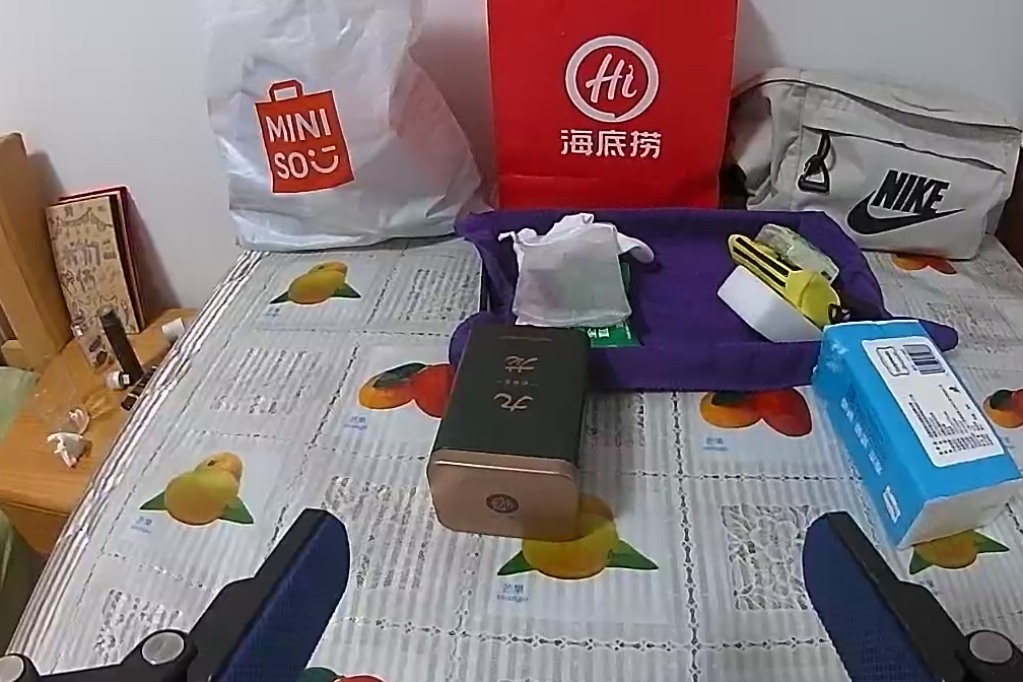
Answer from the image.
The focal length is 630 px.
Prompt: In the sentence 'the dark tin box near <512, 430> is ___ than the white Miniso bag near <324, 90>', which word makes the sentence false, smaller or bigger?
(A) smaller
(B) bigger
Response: (B)

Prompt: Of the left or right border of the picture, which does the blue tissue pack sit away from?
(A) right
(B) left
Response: (B)

